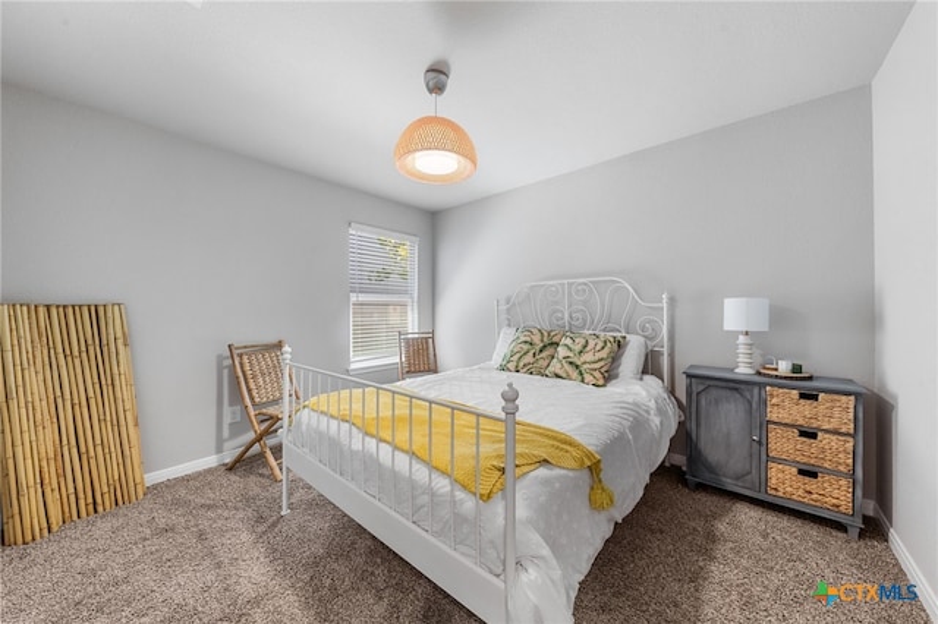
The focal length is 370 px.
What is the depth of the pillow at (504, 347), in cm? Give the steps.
Edges: (514, 327), (493, 366)
Actual size ≈ 41.7 cm
Size in pixels = √((514 − 493)² + (366 − 327)²) = 44 px
Depth = focal length × actual size / size in pixels = 370 × 41.7 / 44 = 350.7 cm
